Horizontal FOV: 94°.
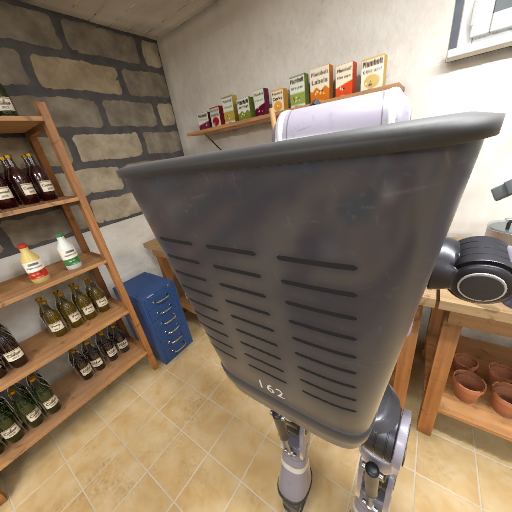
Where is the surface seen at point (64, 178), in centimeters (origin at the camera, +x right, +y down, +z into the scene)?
(-122.0, -49.4, 150.0)

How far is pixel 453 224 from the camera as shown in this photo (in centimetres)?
128.2

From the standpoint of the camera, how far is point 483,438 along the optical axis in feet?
3.825

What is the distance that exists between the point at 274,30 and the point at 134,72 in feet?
3.551

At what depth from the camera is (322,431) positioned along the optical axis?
1.160 feet

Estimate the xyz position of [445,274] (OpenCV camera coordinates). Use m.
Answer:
(0.314, 0.031, 0.390)

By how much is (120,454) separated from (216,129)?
2069mm

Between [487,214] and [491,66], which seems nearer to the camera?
[491,66]

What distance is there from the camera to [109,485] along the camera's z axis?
1.198m

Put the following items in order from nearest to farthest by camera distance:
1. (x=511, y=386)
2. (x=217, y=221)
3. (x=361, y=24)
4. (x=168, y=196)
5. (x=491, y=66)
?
(x=217, y=221) → (x=168, y=196) → (x=491, y=66) → (x=511, y=386) → (x=361, y=24)

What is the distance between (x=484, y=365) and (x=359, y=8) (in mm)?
1941

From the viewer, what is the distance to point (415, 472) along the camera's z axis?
42.78 inches

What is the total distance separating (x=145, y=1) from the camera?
1.392m

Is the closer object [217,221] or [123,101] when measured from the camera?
[217,221]

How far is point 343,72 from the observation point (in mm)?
1184

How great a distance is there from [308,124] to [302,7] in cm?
138.1

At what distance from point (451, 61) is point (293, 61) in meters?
0.786

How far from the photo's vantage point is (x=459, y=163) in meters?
0.130

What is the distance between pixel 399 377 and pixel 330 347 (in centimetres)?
121.6

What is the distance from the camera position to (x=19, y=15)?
125.4 centimetres

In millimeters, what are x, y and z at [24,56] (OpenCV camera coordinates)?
(-1270, -1094, 1291)

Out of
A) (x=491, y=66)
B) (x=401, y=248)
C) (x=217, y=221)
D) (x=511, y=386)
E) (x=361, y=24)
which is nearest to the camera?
(x=401, y=248)
